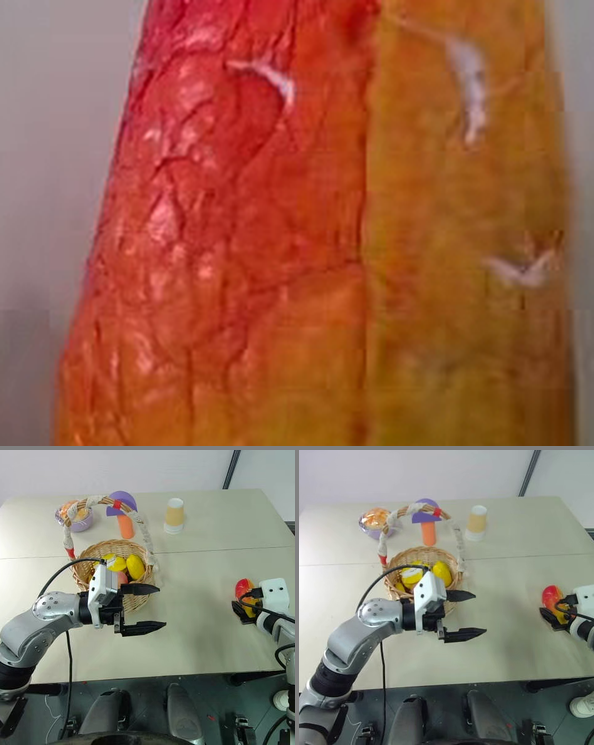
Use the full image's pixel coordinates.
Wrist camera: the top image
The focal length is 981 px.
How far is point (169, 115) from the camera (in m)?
0.081
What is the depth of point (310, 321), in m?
0.069
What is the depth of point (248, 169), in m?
0.075
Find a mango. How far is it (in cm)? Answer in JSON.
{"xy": [320, 342], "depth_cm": 6.8}
